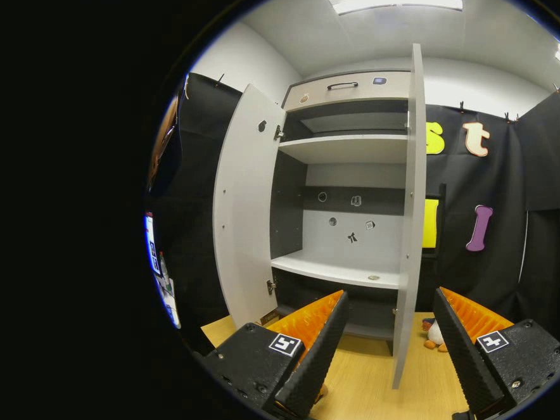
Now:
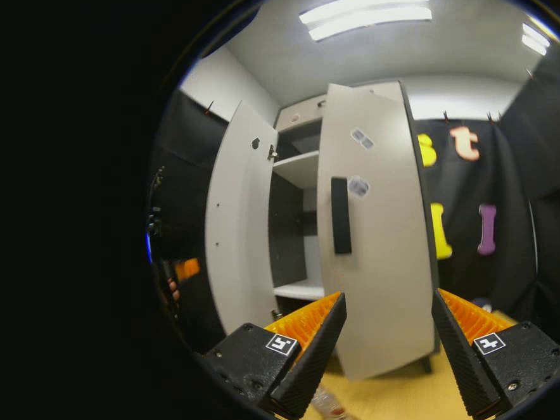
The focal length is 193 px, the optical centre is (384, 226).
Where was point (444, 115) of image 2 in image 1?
[460, 105]
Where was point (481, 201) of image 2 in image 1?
[479, 200]
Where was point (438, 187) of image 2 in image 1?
[440, 177]
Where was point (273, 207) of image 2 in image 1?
[277, 185]
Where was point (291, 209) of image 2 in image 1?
[294, 181]
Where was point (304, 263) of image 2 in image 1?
[301, 235]
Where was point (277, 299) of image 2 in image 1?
[272, 270]
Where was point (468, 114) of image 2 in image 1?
[485, 109]
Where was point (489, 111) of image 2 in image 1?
[507, 110]
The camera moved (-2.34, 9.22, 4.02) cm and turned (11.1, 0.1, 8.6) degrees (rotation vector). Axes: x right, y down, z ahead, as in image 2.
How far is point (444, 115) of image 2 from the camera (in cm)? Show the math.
In image 1: (460, 105)
Lens distortion: too large to triangulate
Depth ≈ 101.9 cm
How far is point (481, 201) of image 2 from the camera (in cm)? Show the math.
In image 1: (479, 200)
Lens distortion: too large to triangulate
Depth ≈ 94.0 cm
